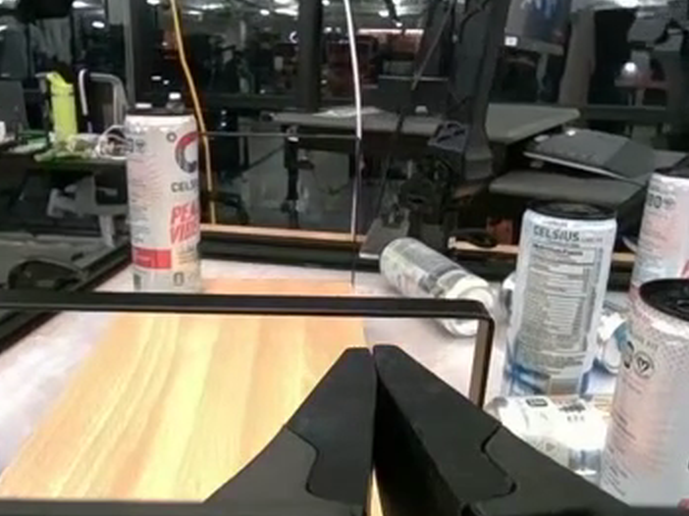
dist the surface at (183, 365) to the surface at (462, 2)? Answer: about 50.7 cm
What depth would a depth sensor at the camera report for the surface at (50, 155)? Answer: about 207.4 cm
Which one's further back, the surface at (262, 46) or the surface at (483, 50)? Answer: the surface at (262, 46)
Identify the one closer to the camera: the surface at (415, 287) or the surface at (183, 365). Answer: the surface at (183, 365)
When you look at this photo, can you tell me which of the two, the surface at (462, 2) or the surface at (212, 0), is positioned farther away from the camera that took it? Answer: the surface at (212, 0)
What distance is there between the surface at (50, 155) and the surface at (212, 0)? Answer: about 172.3 cm
